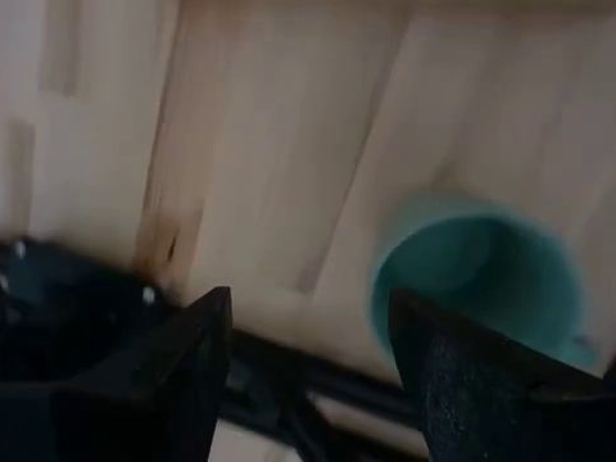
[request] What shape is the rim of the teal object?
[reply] Round
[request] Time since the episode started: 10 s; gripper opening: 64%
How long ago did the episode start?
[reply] The episode started 10 s ago.
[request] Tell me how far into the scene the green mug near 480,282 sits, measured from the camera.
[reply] Approx. 28.4 centimetres
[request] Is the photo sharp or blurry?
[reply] Blurry
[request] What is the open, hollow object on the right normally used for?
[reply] Holding drinks
